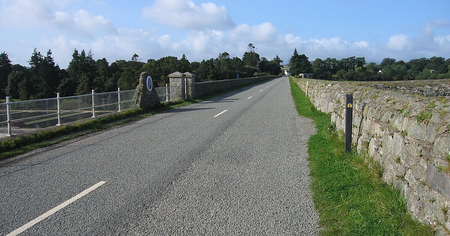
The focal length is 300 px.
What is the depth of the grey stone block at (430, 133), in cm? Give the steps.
Edge pixels: (431, 123), (429, 142)
Real size ≈ 20.3 cm
Size in pixels = √((431 - 429)² + (142 - 123)²) = 19 px
Depth = focal length · real size / size in pixels = 300 · 20.3 / 19 = 320.5 cm
